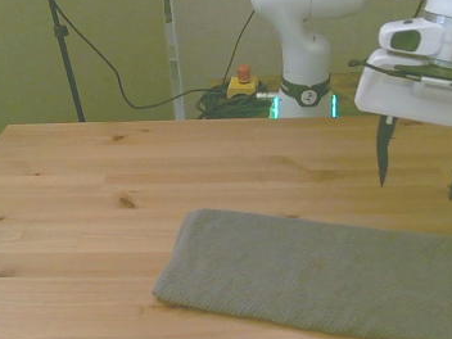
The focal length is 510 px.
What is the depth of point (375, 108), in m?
0.608
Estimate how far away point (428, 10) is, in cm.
56.8
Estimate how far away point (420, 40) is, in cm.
54.9
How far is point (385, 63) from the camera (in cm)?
58.0
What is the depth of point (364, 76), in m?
0.593
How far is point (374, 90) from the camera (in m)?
0.599
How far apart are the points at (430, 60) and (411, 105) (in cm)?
5.5
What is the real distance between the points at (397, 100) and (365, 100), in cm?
3.7
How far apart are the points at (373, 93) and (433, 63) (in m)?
0.073
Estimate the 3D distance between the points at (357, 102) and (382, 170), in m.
0.096
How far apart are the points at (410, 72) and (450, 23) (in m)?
0.071
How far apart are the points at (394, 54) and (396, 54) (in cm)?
0.1
